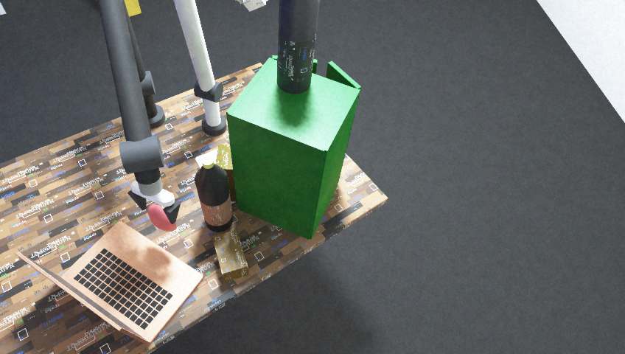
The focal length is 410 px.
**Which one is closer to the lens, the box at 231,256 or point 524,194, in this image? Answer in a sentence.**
Looking at the box at 231,256 and point 524,194, the camera sits closer to the box at 231,256.

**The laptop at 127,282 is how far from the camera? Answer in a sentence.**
The camera depth at the laptop at 127,282 is 116.9 cm.

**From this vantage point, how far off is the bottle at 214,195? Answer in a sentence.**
The estimated depth of the bottle at 214,195 from the camera is 112.8 cm.

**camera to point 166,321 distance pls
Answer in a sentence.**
In camera coordinates, point 166,321 has a depth of 111.7 cm.

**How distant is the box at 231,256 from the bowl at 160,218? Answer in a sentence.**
The distance of the bowl at 160,218 from the box at 231,256 is about 22.2 cm.

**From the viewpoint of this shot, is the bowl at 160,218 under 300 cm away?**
yes

